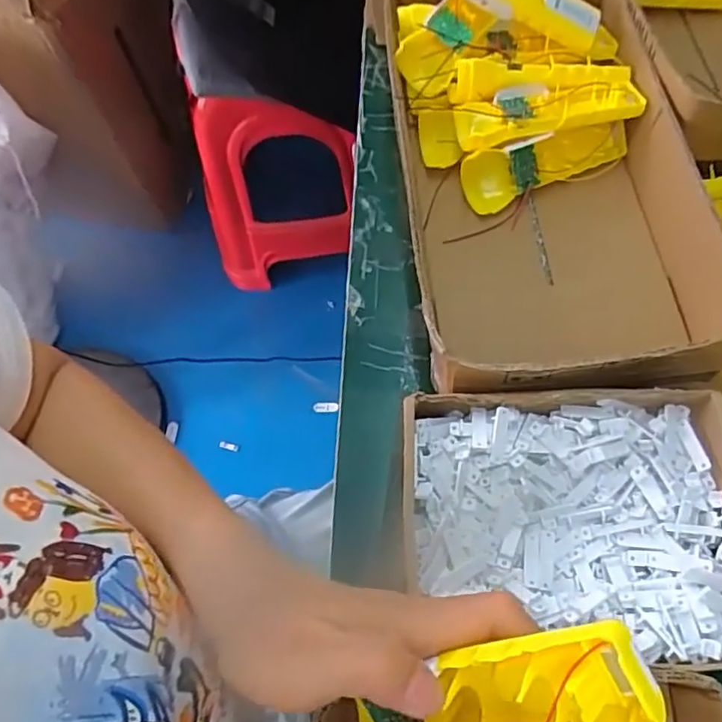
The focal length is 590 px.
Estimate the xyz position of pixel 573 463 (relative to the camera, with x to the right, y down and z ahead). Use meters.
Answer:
(0.143, 0.069, 0.368)

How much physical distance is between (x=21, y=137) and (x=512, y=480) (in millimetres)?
1148

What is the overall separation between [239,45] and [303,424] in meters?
0.689

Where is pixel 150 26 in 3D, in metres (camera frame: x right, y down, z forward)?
(-0.350, -0.582, 1.169)

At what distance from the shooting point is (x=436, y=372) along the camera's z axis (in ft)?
1.342

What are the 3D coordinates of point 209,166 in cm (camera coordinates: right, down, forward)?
(-26.9, -36.3, 122.4)

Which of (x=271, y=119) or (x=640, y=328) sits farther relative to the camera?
(x=271, y=119)

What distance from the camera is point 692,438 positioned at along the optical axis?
0.352 meters

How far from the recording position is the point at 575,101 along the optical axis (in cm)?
50.7

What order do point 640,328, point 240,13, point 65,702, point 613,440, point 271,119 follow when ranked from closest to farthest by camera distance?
point 65,702, point 613,440, point 640,328, point 240,13, point 271,119

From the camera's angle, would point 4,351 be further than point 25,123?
No

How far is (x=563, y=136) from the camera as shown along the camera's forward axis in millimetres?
512

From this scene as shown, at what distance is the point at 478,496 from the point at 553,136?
0.332 metres

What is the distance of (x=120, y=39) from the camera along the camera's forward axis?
1.210m

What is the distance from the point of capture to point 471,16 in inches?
21.37

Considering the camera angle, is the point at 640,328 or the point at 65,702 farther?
the point at 640,328

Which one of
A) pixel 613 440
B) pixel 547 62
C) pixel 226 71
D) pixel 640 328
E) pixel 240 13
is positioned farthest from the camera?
pixel 226 71

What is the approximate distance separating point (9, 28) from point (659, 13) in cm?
98.9

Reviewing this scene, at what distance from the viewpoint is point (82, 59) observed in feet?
4.194

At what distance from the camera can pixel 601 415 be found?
0.376 meters

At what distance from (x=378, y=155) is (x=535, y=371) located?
0.327m

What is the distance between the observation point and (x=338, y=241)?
4.266 feet
